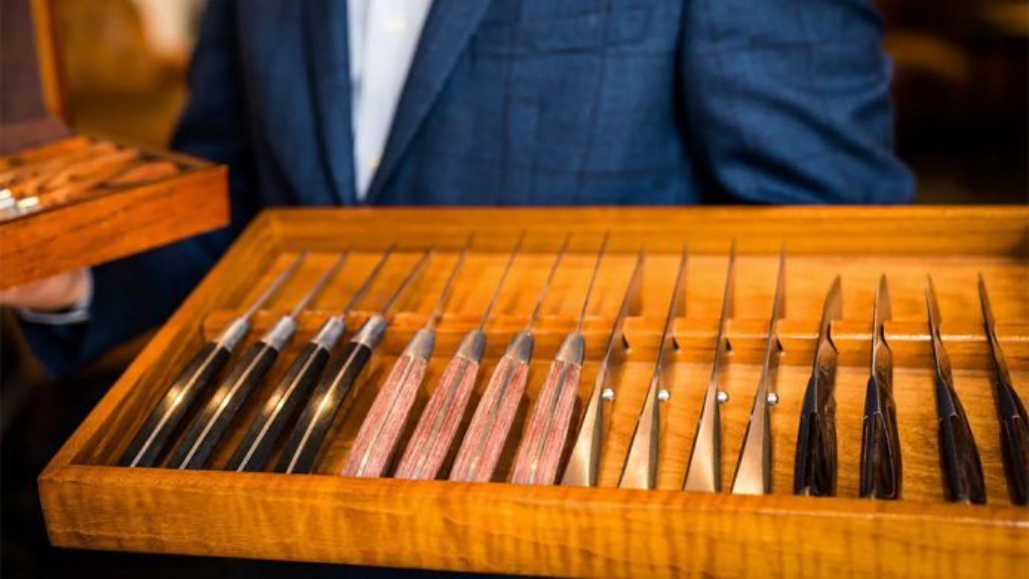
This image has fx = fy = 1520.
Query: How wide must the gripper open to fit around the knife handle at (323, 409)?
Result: 1.6 cm
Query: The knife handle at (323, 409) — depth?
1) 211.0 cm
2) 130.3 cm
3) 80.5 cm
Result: 3
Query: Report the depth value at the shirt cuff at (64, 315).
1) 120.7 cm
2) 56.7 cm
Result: 1
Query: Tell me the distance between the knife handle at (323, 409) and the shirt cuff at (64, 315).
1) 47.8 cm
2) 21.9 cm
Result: 1
